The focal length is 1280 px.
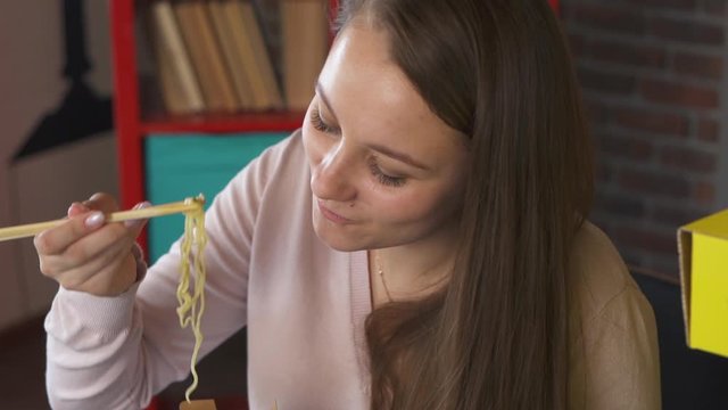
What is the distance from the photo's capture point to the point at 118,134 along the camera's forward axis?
2781 millimetres

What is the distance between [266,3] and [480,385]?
172cm

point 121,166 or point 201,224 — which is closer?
point 201,224

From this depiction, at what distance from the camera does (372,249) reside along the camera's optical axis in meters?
1.42

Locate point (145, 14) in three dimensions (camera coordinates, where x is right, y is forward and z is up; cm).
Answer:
(-48, 278, 41)

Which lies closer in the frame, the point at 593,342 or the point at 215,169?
the point at 593,342

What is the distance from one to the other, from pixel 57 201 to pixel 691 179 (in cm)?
162

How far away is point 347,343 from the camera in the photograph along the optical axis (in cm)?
149

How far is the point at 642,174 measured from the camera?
321 cm

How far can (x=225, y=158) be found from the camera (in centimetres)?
285

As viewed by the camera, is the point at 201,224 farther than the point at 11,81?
No

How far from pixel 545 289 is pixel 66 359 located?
52 cm

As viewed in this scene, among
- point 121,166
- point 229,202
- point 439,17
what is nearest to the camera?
point 439,17

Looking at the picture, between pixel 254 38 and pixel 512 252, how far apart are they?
5.44ft

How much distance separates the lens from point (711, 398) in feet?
4.37

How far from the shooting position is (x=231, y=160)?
2.85 metres

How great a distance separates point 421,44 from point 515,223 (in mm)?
208

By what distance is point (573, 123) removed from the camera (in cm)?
127

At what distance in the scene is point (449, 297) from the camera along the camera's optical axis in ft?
4.26

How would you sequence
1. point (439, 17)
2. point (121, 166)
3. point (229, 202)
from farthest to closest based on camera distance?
point (121, 166) → point (229, 202) → point (439, 17)

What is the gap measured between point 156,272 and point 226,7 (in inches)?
54.5

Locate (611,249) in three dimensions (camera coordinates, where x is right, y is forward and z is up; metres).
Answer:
(0.27, 1.40, -0.05)

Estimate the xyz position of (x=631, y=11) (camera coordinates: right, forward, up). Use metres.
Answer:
(0.65, 3.08, 0.46)
